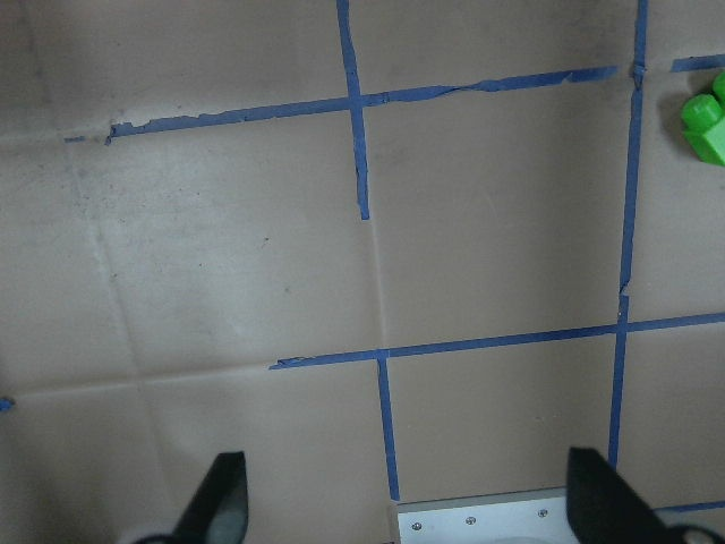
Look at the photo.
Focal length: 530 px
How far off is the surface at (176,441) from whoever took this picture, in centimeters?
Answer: 55.4 centimeters
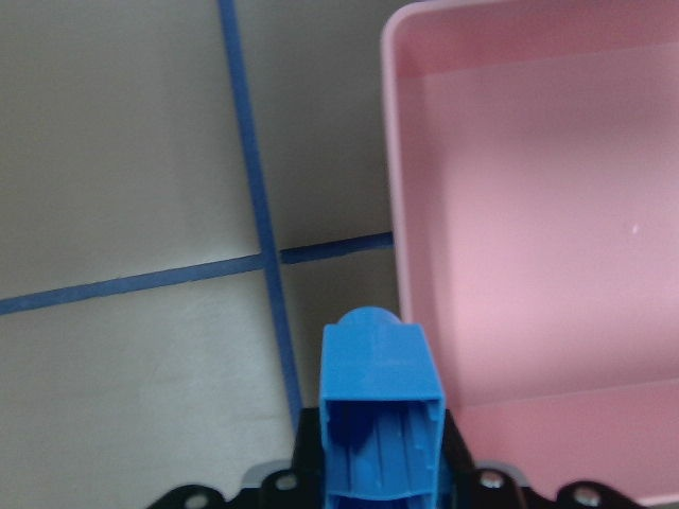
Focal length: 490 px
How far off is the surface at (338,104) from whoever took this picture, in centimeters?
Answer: 31.2 centimeters
